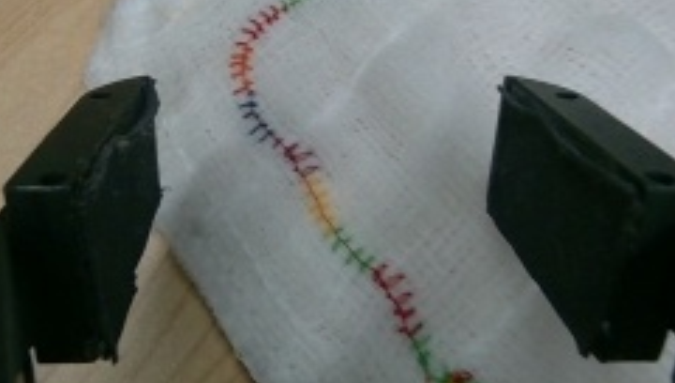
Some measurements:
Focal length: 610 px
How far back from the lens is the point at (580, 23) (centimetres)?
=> 13.5 cm
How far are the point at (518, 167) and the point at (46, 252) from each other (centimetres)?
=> 6.5 cm
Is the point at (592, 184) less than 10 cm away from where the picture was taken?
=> Yes
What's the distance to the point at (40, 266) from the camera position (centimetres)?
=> 7.0 cm
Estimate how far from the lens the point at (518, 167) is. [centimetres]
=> 9.2 cm
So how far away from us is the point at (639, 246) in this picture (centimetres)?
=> 7.1 cm
